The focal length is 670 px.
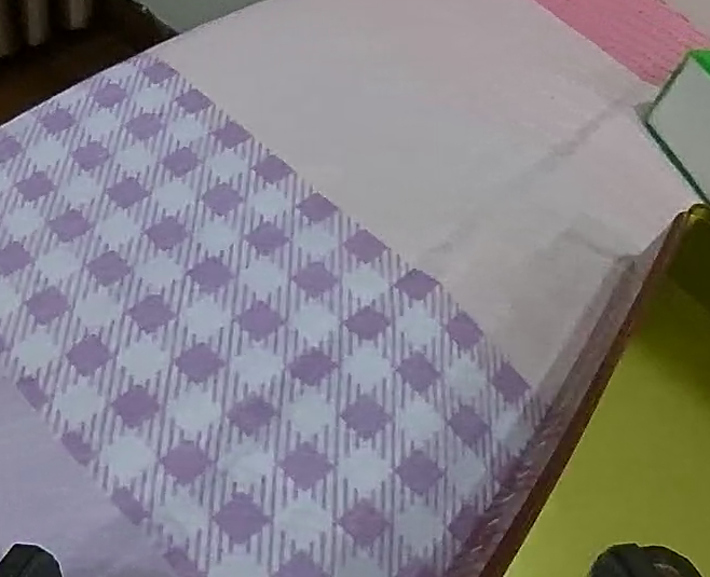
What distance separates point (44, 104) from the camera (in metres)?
0.265

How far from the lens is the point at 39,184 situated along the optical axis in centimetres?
24.2

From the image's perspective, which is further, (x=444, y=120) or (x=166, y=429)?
(x=444, y=120)

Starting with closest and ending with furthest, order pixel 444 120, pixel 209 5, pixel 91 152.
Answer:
pixel 91 152
pixel 444 120
pixel 209 5

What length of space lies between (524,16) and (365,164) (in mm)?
196

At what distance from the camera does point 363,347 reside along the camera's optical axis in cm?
23.2

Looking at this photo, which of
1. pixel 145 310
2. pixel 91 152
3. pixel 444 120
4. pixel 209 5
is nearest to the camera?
pixel 145 310

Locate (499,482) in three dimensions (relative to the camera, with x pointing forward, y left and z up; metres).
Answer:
(0.217, -0.050, -0.066)

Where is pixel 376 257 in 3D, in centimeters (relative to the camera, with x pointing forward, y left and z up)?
(25.6, -0.8, 1.2)

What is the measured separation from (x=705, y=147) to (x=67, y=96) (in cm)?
32.5

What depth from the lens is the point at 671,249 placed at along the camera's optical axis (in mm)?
236

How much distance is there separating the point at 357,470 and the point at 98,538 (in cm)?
8.4

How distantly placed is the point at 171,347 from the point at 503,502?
0.394 ft

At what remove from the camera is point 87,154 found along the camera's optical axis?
0.255 meters

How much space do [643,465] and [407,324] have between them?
0.108 m

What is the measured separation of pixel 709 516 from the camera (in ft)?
0.749

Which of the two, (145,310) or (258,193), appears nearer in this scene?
(145,310)

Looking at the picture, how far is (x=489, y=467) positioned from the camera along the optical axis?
22.0 cm

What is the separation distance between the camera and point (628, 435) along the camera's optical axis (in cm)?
23.9

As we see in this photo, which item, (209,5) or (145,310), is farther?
(209,5)

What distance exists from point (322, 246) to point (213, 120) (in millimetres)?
79

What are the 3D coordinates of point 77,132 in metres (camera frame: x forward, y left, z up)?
(0.259, 0.116, 0.068)

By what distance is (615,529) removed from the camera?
21.6 cm
